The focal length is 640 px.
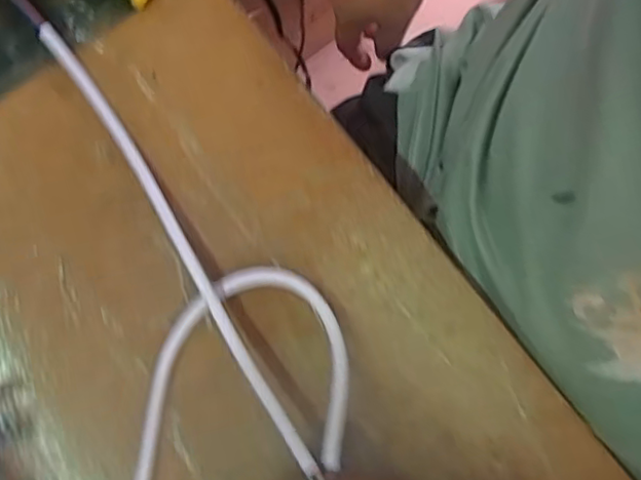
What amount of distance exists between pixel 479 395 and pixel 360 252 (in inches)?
3.49

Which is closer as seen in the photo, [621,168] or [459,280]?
[621,168]

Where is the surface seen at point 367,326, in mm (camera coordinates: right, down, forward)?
(22, 42, 324)

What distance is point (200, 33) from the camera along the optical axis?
0.350 metres

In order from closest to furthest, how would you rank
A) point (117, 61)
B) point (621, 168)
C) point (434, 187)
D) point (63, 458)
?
point (621, 168) → point (63, 458) → point (117, 61) → point (434, 187)

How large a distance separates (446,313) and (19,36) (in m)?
0.270

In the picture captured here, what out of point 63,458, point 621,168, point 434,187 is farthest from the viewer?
point 434,187

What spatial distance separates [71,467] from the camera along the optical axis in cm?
30.2

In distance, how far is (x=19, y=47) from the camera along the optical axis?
1.100 feet

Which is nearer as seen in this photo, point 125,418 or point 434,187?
point 125,418

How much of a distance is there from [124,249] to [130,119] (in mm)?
70

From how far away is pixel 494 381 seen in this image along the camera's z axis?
1.056 feet

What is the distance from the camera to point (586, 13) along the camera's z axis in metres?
0.276

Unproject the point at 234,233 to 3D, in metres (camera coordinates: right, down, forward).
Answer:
(-0.044, -0.004, 0.326)

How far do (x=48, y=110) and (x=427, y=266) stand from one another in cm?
21.5

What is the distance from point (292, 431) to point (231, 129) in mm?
154

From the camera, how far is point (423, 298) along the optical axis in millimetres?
327

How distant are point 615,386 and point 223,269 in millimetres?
186

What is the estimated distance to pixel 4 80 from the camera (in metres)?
0.336

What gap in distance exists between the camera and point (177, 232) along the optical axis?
0.319m

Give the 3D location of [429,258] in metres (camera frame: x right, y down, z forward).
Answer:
(0.055, 0.009, 0.330)

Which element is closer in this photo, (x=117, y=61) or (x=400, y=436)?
(x=400, y=436)

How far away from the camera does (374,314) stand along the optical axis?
1.066 feet
